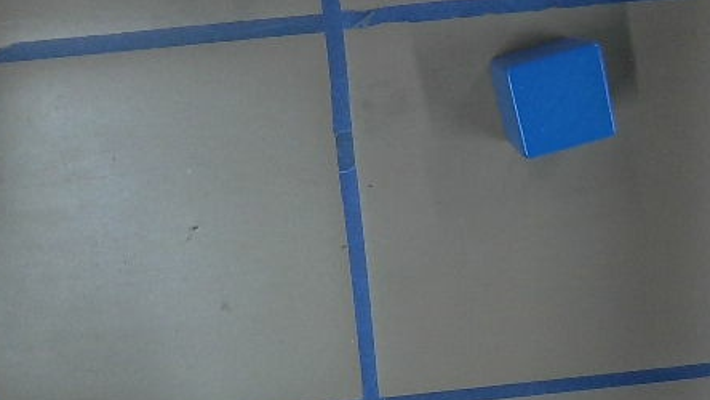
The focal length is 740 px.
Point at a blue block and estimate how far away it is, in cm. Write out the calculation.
Location: (552, 85)
Opposite edges: (542, 46), (567, 148)
Span in the image = sqrt((567 - 542)**2 + (148 - 46)**2) = 105 px
Real span ~ 5.5 cm
Depth = focal length * real span / span in the image = 740 * 5.5 / 105 = 38.8 cm
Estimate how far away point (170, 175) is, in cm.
42.9
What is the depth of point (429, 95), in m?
0.424
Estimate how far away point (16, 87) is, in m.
0.411
